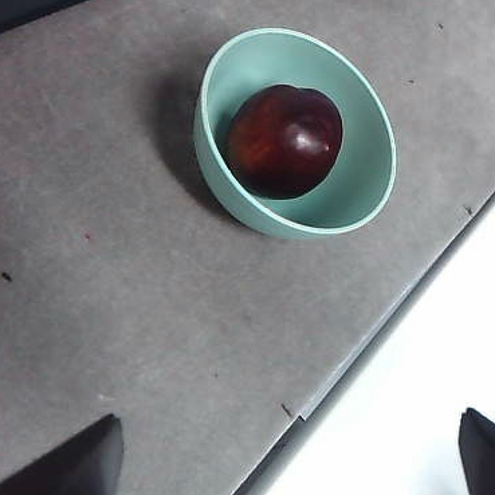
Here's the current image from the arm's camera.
Along the gripper's own axes, the teal bowl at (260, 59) is offset from the fingertips by 2.0 centimetres to the left, 6.8 centimetres up and 27.0 centimetres forward.
For the fingertips to be even with the apple, the arm must advance 22.0 centimetres.
The vertical component of the apple's offset from the gripper axis, in the wrist image, is 2.9 centimetres up.
Relative to the jaws, the side-to-side position of the apple is 0.5 centimetres to the left.
